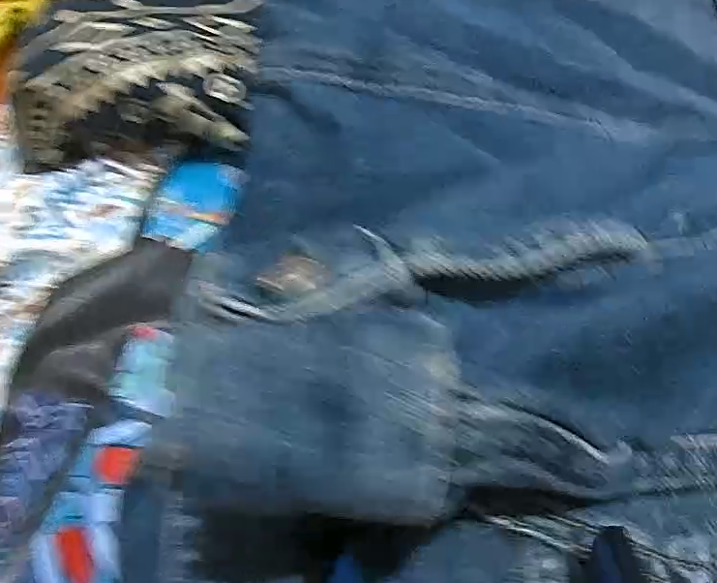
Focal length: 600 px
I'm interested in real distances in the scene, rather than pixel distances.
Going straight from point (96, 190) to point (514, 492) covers 200 mm.
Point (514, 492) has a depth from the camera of 128 mm.
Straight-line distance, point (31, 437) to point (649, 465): 188 mm.
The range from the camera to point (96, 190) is 230 mm.
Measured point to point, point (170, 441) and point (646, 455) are 111 mm apart.
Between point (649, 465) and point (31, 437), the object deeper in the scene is point (31, 437).
